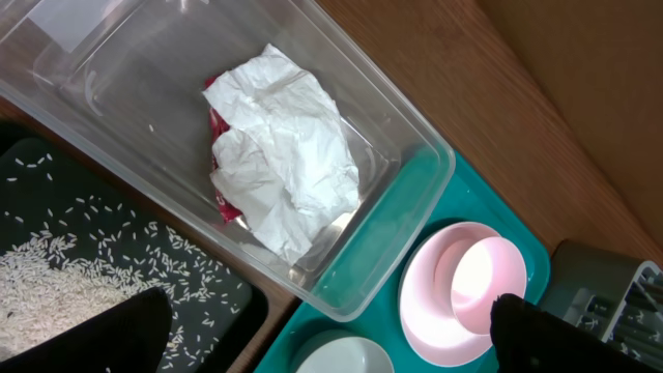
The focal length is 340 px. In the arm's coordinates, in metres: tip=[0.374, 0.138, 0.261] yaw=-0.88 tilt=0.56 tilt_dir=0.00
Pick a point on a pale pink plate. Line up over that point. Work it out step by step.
Pale pink plate: pixel (448, 346)
Where the gripper would land: (240, 215)
Gap right in the image ≈ 0.271 m
Gap up in the image ≈ -0.188 m
Image right, in the arm's axes = (cos(yaw), sin(yaw)) = (cos(-0.88), sin(-0.88)) = (0.637, -0.771)
Image up, in the arm's axes = (-sin(yaw), cos(yaw)) = (0.771, 0.637)
Move = gap right · image right + gap up · image up = 0.271 · (0.637, -0.771) + (-0.188) · (0.771, 0.637) = (0.028, -0.329) m
Target = tip + move = (0.374, 0.138) + (0.028, -0.329) = (0.402, -0.191) m
Distance to move = √(0.028² + (-0.329)²) = 0.330 m
Lined up to begin with (within 0.02 m)? 0.330 ≥ 0.02, so no
